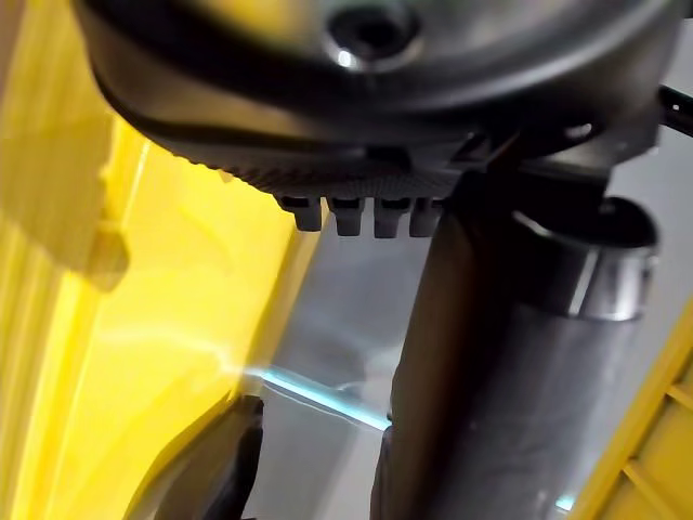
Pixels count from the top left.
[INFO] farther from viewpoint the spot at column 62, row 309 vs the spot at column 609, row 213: spot at column 62, row 309
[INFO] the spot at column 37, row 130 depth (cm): 10.0
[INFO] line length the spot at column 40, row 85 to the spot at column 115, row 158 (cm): 2.8
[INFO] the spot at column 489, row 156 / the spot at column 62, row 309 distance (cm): 14.7
